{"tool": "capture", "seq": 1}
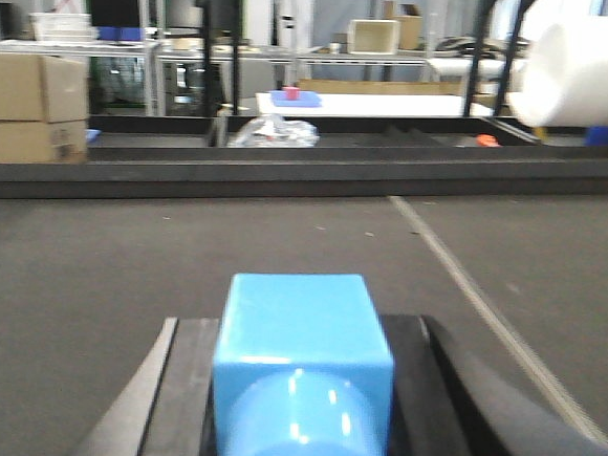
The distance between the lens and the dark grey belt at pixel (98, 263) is 0.830 m.
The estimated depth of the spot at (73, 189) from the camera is 1.042 m.
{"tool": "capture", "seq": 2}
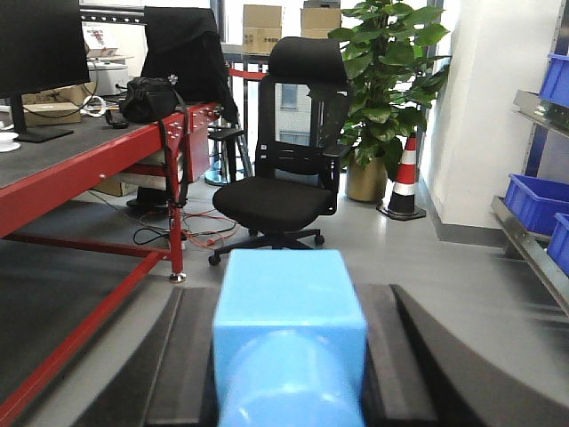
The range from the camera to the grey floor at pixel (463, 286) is 2.031 m.
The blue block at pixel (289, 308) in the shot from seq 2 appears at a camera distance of 0.085 m.
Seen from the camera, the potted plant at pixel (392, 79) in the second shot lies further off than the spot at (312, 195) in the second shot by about 0.606 m.
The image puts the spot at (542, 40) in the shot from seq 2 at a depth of 1.974 m.
